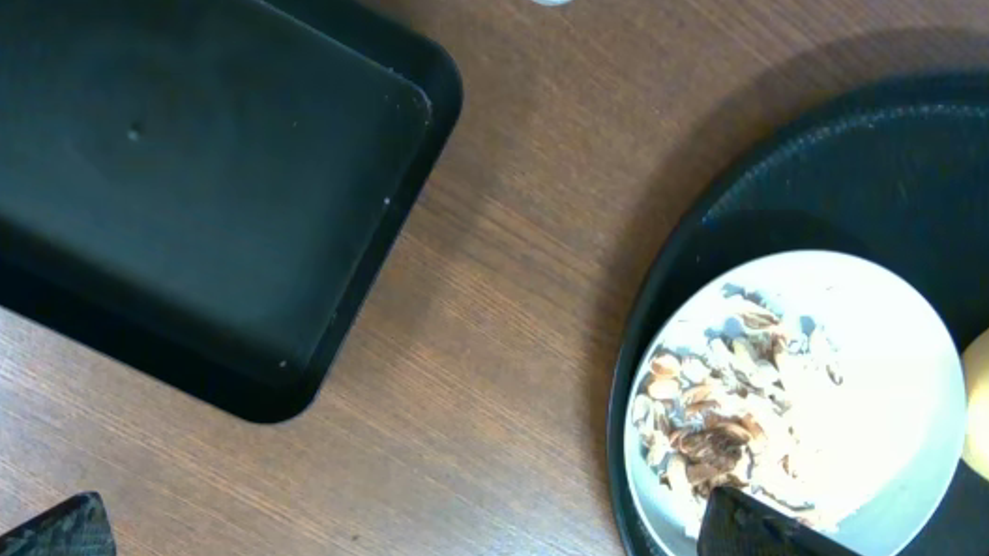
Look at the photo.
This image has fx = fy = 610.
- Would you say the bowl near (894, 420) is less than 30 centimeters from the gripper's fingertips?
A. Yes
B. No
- B
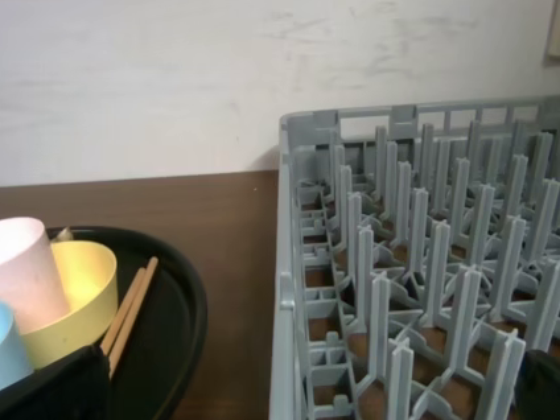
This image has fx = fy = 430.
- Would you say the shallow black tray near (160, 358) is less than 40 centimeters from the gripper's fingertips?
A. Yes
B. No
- A
